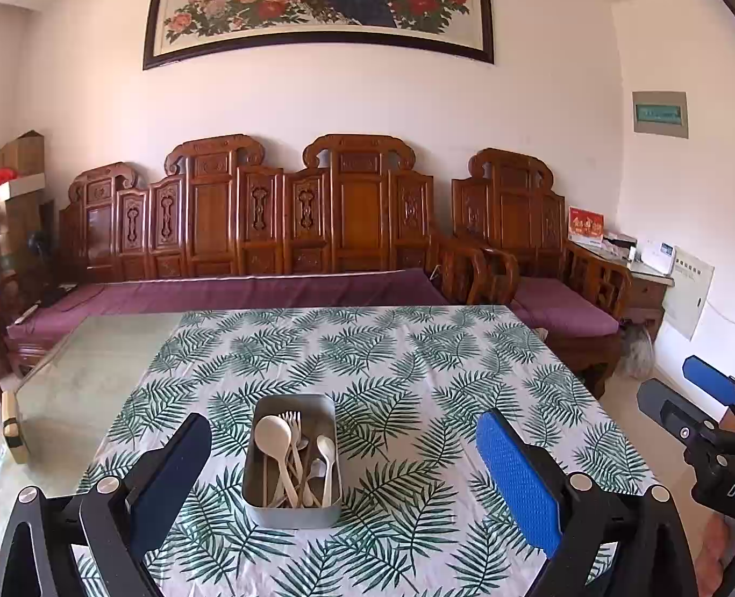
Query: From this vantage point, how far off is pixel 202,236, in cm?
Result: about 142.6 centimetres
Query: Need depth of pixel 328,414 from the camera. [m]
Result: about 0.505 metres
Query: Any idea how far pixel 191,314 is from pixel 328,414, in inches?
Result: about 22.5 inches
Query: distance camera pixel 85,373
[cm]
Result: about 54.7 centimetres
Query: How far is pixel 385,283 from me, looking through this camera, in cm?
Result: about 138.9 centimetres
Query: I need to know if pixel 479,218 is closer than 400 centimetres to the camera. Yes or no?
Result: yes
